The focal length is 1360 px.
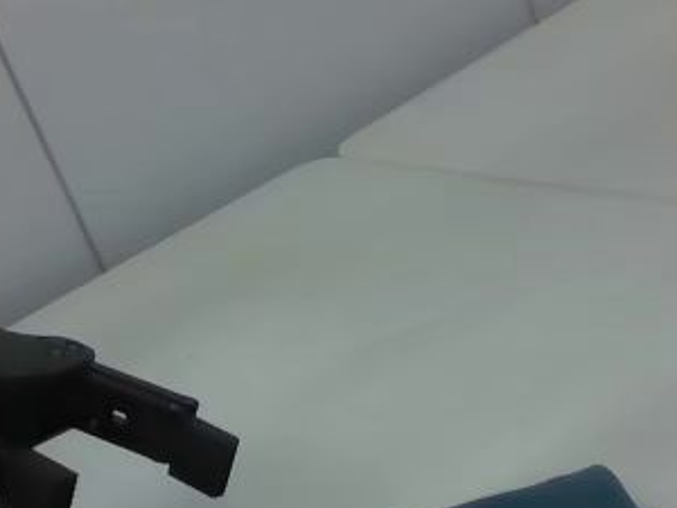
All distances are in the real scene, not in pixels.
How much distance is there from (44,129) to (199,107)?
11.5cm

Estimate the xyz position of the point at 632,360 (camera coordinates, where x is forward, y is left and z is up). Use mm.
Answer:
(565, -119, -43)

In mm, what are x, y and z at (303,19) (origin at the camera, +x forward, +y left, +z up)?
(1008, 26, 169)

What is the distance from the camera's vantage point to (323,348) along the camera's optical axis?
685 millimetres

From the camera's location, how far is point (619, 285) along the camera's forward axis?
2.062ft

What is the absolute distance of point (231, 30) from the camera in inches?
38.75

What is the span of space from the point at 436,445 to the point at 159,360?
0.792ft

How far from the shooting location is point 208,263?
86.8cm

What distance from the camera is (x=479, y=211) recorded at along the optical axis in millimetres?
775

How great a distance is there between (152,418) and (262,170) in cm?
58.5

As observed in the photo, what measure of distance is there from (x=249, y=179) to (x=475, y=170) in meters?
0.229

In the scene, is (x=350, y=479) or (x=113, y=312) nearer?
(x=350, y=479)

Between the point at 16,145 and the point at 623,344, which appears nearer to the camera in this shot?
the point at 623,344

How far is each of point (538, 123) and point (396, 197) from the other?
0.333 feet

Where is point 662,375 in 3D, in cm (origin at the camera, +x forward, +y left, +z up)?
(54.5, -12.6, -4.8)

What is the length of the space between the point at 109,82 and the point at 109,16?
0.143 ft

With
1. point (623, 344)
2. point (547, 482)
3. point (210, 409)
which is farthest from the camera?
point (210, 409)

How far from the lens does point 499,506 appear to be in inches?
19.06

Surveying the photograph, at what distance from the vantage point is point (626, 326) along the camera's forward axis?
59.2 cm

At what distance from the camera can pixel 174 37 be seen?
966 millimetres

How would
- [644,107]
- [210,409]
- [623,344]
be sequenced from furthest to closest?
[644,107] → [210,409] → [623,344]

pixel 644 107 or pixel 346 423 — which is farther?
pixel 644 107

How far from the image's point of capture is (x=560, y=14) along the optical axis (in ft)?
3.514
